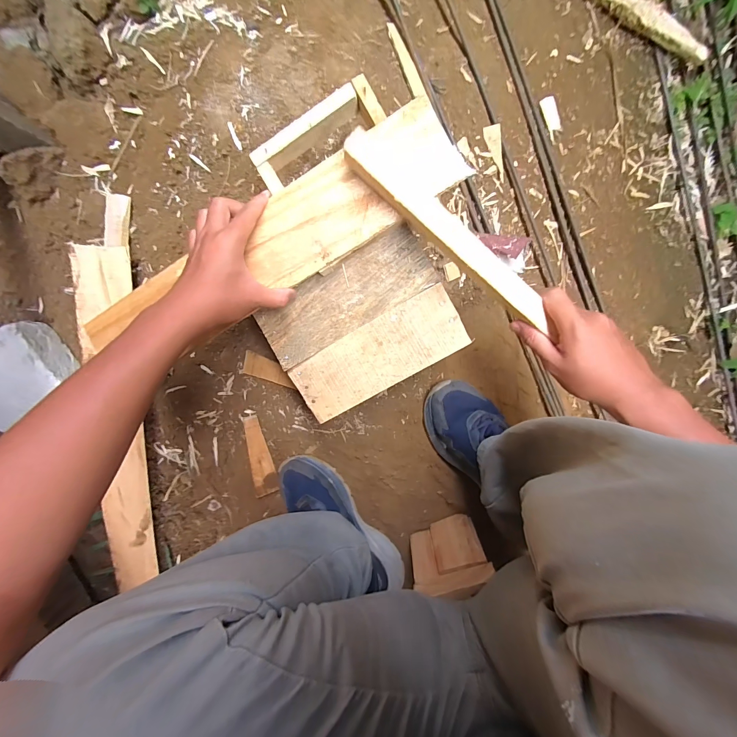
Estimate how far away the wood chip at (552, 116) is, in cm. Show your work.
Opposite edges: (540, 100), (554, 142)
True size ≈ 7.3 cm
Apparent size = √((554 - 540)² + (142 - 100)²) = 44 px
Focal length ≈ 320 px
Distance = focal length × true size / apparent size = 320 × 7.3 / 44 = 53.1 cm
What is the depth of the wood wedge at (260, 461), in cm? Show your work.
Opposite edges: (251, 415), (268, 495)
True size ≈ 15.2 cm
Apparent size = √((268 - 251)² + (495 - 415)²) = 82 px
Distance = focal length × true size / apparent size = 320 × 15.2 / 82 = 59.3 cm
